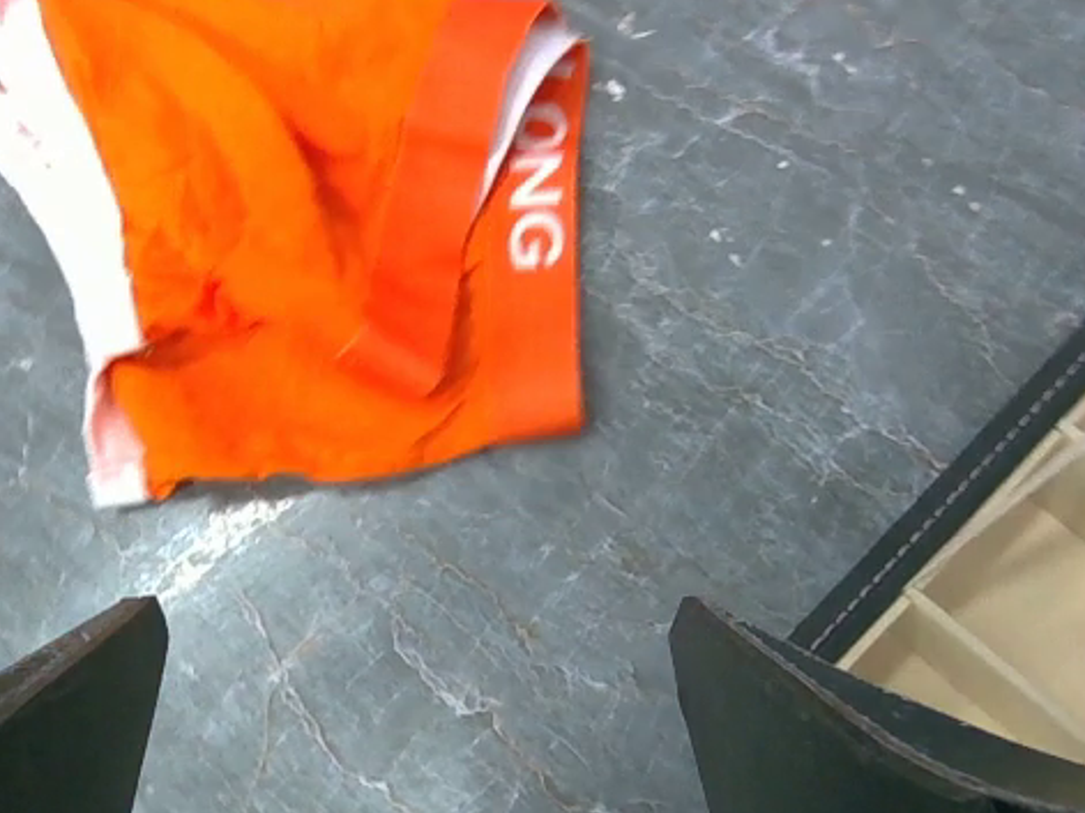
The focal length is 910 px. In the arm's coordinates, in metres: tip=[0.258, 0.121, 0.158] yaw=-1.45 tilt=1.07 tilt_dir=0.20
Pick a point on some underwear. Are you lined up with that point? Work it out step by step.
Underwear: pixel (291, 178)
Spot straight below the gripper: (484, 654)
Gap right in the picture ≈ -0.060 m
Gap up in the picture ≈ 0.159 m
Picture right, in the arm's axes = (cos(yaw), sin(yaw)) = (cos(-1.45), sin(-1.45)) = (0.121, -0.993)
Picture up, in the arm's axes = (-sin(yaw), cos(yaw)) = (0.993, 0.121)
Move = gap right × picture right + gap up × picture up = -0.060 × (0.121, -0.993) + 0.159 × (0.993, 0.121) = (0.151, 0.079) m
Goal = tip + move = (0.258, 0.121) + (0.151, 0.079) = (0.409, 0.200) m
Length of the move = √(0.151² + 0.079²) = 0.170 m
Lined up (within 0.02 m)? 0.170 ≥ 0.02, so no
